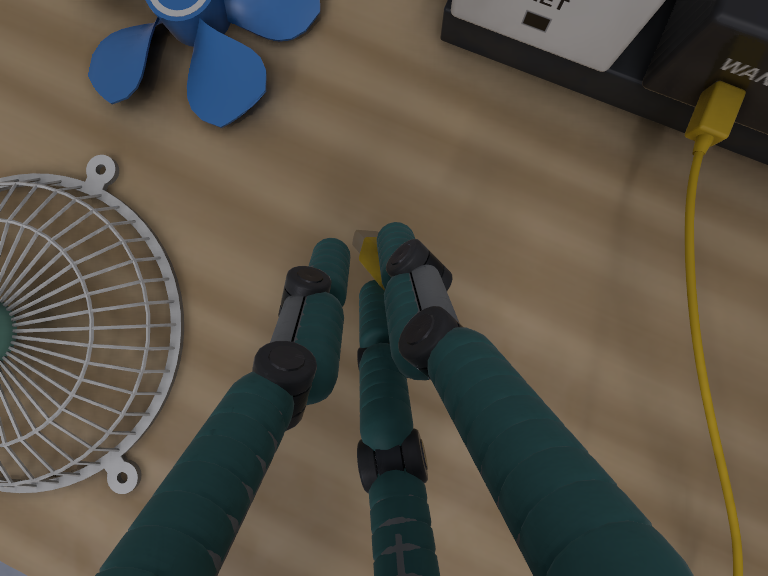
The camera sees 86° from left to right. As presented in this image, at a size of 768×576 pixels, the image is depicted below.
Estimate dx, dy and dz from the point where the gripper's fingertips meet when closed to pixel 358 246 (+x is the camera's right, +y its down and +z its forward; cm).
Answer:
(-0.6, -1.5, 2.7)

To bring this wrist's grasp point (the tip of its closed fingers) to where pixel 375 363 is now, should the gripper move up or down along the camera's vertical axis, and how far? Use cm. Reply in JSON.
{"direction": "down", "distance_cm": 3.0}

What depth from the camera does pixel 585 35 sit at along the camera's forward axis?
220 millimetres

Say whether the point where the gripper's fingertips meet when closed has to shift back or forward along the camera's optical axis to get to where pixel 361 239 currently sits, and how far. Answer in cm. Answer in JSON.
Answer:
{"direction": "forward", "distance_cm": 2.5}

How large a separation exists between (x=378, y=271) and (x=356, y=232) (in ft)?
0.100

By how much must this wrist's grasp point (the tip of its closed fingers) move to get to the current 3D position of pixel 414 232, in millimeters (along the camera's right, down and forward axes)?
(27, -32, 107)

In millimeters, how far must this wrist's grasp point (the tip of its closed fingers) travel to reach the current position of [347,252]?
13

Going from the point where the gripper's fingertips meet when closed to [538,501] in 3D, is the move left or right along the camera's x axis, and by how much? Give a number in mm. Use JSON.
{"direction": "right", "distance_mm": 26}

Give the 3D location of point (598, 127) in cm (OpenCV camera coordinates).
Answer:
(14.2, -10.6, 27.1)

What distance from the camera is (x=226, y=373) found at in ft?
0.906

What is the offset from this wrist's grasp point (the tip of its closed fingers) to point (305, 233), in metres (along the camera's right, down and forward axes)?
(-0.047, -0.032, 0.112)

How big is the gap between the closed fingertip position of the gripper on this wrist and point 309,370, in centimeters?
7.5

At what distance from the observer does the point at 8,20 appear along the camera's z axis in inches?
11.79

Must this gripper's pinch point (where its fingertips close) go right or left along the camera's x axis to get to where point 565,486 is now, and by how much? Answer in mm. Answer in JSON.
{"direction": "right", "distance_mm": 29}

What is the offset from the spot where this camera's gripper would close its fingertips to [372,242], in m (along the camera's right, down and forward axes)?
(0.001, -0.015, 0.015)

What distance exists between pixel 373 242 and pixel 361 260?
1.1 centimetres

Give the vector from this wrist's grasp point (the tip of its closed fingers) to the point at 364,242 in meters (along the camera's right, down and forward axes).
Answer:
(-0.002, -0.016, 0.018)

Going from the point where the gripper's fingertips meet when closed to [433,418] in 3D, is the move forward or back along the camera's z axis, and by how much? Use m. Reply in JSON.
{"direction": "forward", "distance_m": 0.100}

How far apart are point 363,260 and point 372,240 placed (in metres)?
0.010

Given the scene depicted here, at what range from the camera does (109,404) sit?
0.279 meters
